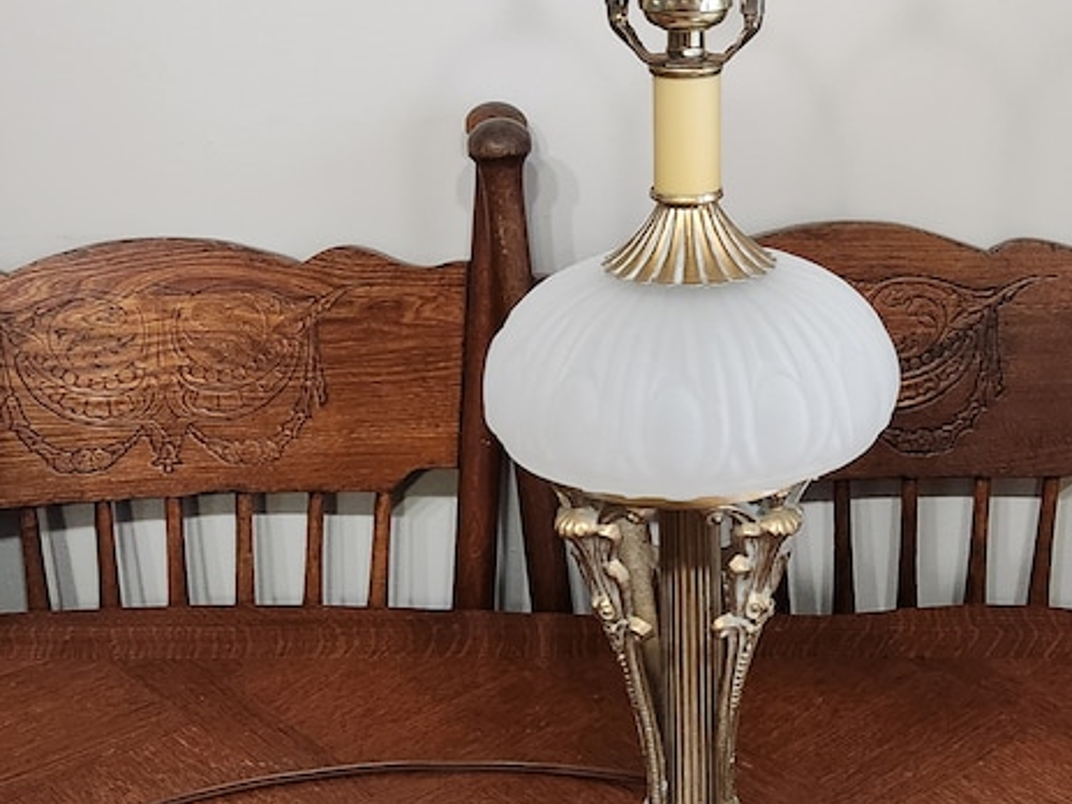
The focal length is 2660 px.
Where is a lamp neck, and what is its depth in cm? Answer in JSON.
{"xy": [689, 192], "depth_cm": 104.2}
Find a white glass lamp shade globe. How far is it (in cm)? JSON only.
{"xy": [689, 382], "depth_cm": 100.4}
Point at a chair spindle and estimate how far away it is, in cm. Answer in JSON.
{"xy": [909, 546], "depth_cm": 147.7}
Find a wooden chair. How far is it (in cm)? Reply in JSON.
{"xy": [1029, 377], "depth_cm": 145.7}
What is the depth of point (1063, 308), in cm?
145.3
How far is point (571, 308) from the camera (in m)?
1.040
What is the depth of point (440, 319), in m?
1.457
